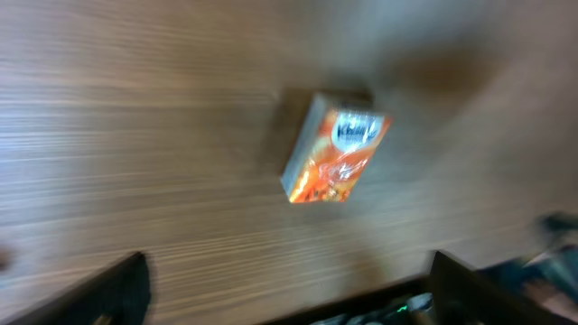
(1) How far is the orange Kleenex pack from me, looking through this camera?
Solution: About 0.175 m
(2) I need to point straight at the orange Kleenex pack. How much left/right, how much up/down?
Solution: 0.033 m right; 0.012 m up
